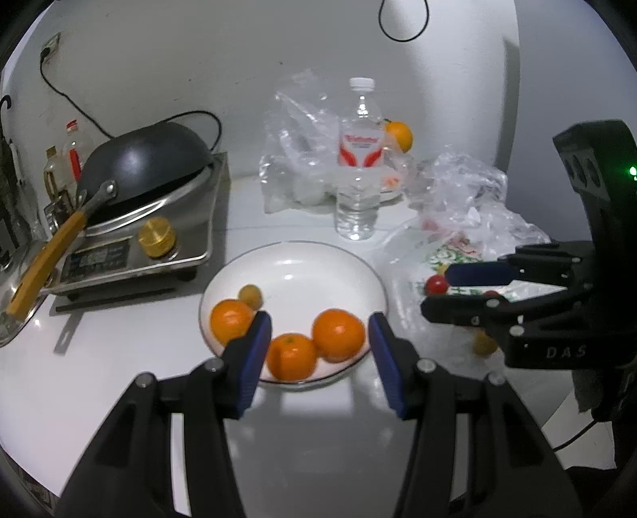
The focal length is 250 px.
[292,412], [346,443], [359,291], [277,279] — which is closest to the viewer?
[346,443]

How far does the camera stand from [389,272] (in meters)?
0.283

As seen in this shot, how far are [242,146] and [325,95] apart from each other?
261 mm

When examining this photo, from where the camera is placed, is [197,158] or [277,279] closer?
[277,279]

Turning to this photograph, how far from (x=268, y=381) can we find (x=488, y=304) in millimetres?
146

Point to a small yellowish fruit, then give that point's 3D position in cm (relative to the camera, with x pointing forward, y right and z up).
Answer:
(250,295), at (22.8, -6.5, -3.5)

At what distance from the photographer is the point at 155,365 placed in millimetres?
184

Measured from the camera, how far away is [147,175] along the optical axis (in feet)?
0.934

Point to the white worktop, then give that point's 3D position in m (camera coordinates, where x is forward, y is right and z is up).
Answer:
[118, 359], at (0.181, -0.213, -0.107)

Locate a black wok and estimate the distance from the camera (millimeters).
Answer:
(146, 166), 284 millimeters

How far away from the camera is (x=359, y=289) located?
0.829 feet

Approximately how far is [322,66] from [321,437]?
694 mm

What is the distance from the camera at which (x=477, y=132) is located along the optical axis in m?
0.668

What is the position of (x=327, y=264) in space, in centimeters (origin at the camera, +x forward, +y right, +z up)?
(28.0, 1.0, -0.6)

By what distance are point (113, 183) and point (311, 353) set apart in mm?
352

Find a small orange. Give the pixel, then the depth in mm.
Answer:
(290, 355), 163 mm

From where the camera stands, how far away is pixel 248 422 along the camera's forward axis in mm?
153

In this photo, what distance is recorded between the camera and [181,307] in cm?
24.8

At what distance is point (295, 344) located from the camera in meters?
0.169

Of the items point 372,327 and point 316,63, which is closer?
point 372,327

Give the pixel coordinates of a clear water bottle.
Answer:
[358,166]

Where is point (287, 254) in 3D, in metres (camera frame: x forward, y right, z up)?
(0.287, -0.036, 0.006)

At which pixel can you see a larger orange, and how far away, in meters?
(338, 329), 0.173 meters
